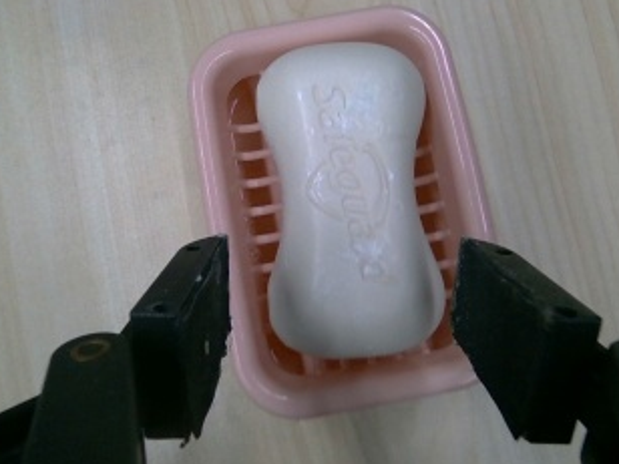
Tell me whether pixel <539, 358> is closer to the camera than pixel <511, 155>. Answer yes or no.
Yes.

Estimate how far from the lens the pink slatted soap dish located at <216, 105> is. Report lengths in inches. No need to be exact. Just the number.
6

What depth does the camera see pixel <218, 165> at? Report lengths in inches. No need to be exact. Just the number.
5

Which is nearer to us in this shot, pixel <402, 219> or pixel <171, 125>?
pixel <402, 219>

